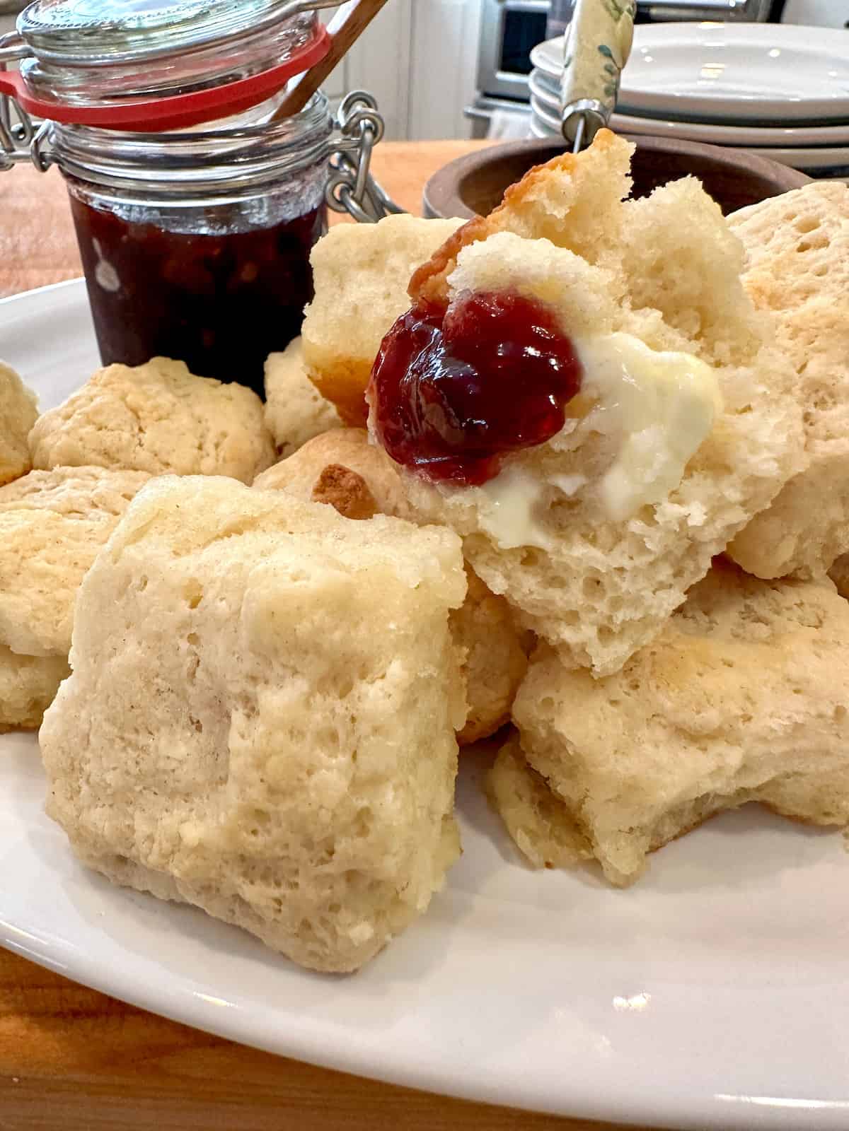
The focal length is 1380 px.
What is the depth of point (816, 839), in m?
0.20
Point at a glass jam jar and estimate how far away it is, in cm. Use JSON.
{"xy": [198, 237], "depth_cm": 26.2}
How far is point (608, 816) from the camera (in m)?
0.19
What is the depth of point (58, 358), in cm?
31.1
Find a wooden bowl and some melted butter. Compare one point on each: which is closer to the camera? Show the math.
Wooden bowl: at (647, 169), depth ~ 32.0 cm
Melted butter: at (628, 415), depth ~ 19.1 cm
Comparison: 19.1 < 32.0
Closer to the camera: melted butter
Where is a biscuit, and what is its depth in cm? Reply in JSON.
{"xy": [264, 717], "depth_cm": 17.2}
